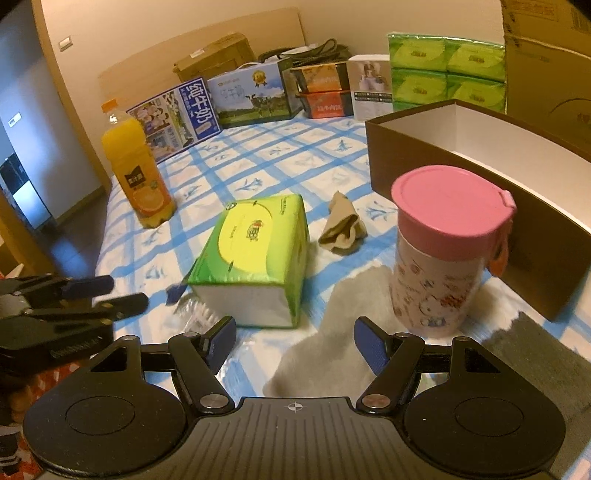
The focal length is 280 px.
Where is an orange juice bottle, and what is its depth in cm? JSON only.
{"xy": [137, 166], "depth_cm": 44.2}
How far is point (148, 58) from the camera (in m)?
1.14
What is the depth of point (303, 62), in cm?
113.2
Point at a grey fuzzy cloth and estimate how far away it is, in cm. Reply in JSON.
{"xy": [332, 332], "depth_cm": 24.9}
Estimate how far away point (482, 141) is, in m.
0.41
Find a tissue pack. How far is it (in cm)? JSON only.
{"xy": [255, 251], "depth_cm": 26.1}
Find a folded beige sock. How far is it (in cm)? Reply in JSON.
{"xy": [342, 225], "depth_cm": 34.3}
